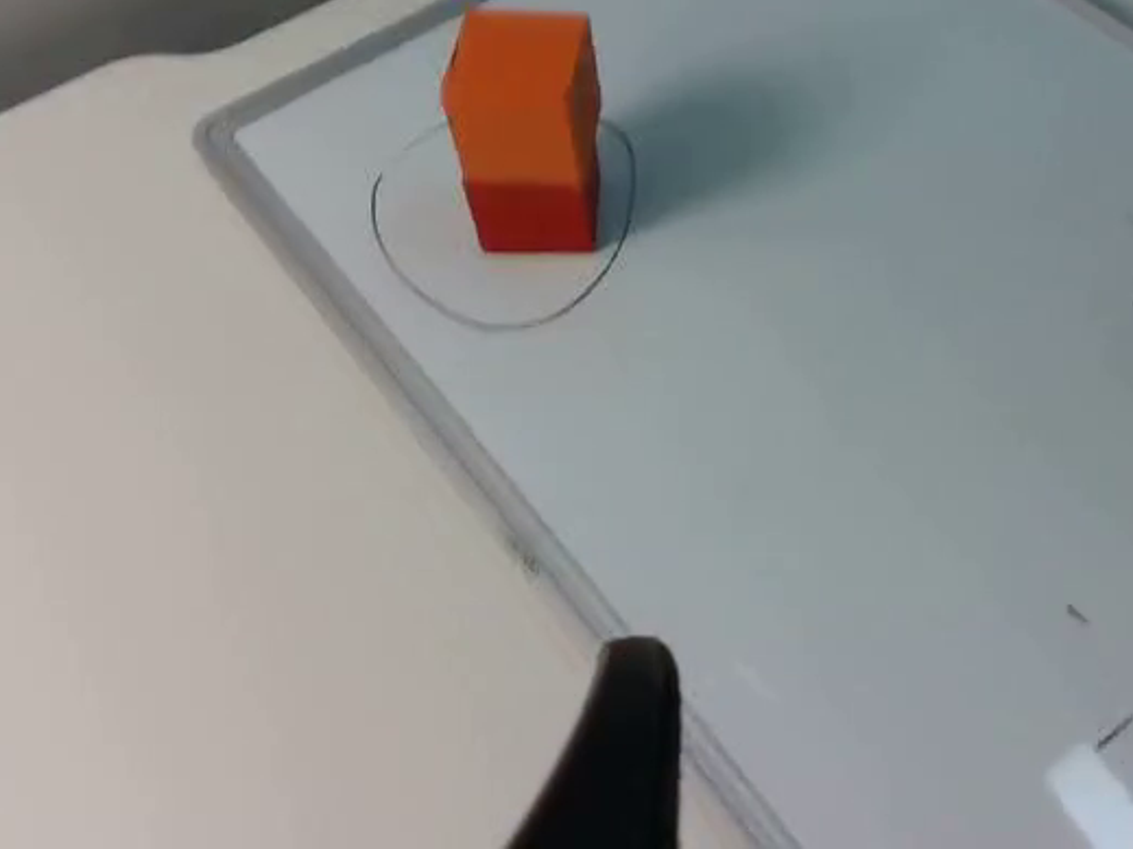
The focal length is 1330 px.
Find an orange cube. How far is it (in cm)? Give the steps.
Position in the image: (518, 79)
Edges: (452, 130), (597, 130)
Apparent size = 597 - 452 = 145 px
Actual size: about 5.7 cm
Distance from the camera = focal length * actual size / apparent size = 1330 * 5.7 / 145 = 52.3 cm
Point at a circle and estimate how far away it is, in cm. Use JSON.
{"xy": [481, 291], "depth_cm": 56.9}
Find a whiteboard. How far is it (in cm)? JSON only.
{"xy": [917, 417], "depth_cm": 51.3}
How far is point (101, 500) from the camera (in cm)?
52.8
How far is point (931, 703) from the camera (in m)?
0.446
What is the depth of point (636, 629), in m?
0.471
